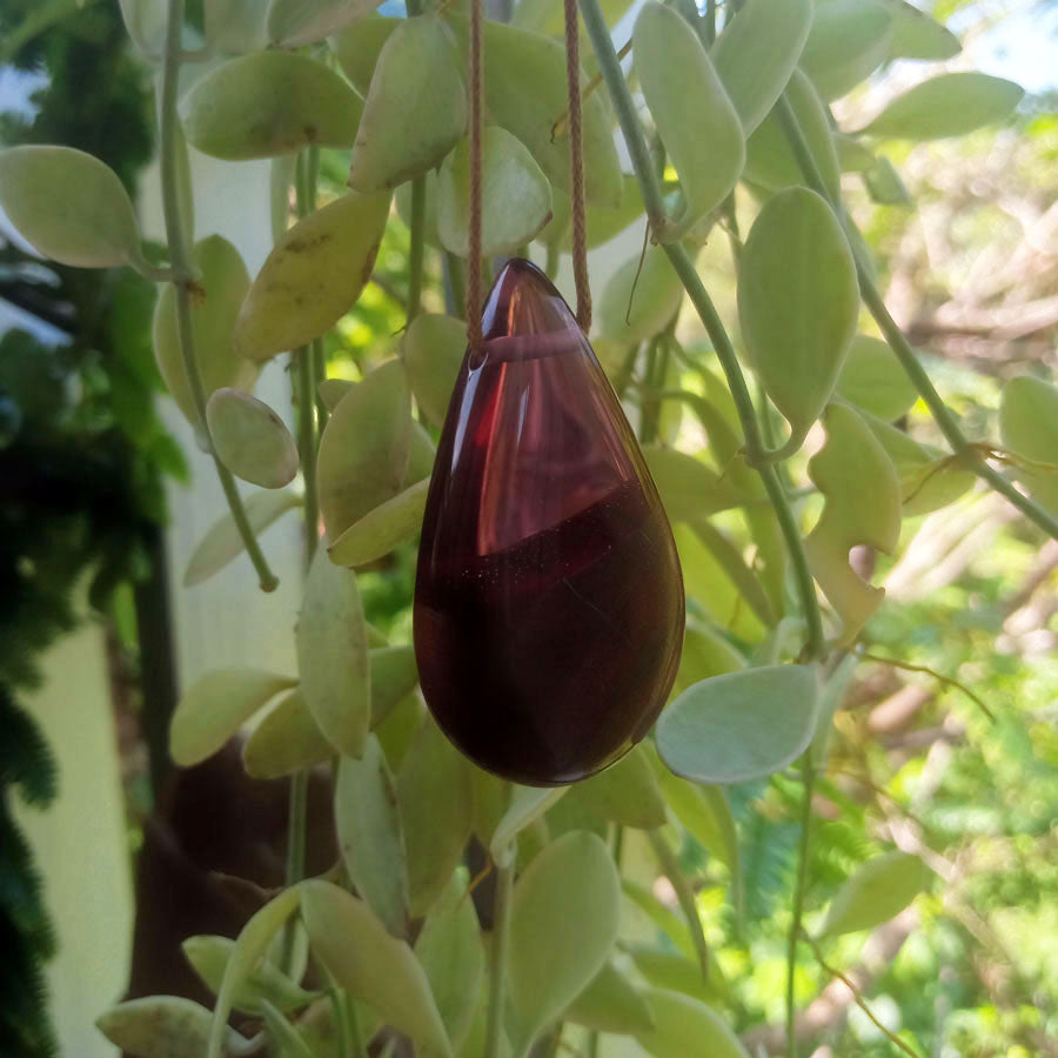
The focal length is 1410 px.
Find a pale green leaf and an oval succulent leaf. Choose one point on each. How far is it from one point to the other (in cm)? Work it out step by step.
Pale green leaf: pixel (335, 656), depth ≈ 14.7 cm
Oval succulent leaf: pixel (797, 303), depth ≈ 13.6 cm
Offset across the image ≈ 5.8 cm
Depth offset = 14.7 − 13.6 = 1.1 cm
Straight-line distance = √(offset across the image² + depth offset²) = √(5.8² + 1.1²) = 5.9 cm
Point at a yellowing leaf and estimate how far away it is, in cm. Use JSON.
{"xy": [206, 327], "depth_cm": 16.9}
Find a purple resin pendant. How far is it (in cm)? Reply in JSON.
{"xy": [542, 555], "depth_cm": 12.8}
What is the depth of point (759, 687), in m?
0.135
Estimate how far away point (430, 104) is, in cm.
13.4
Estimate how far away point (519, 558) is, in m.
0.128
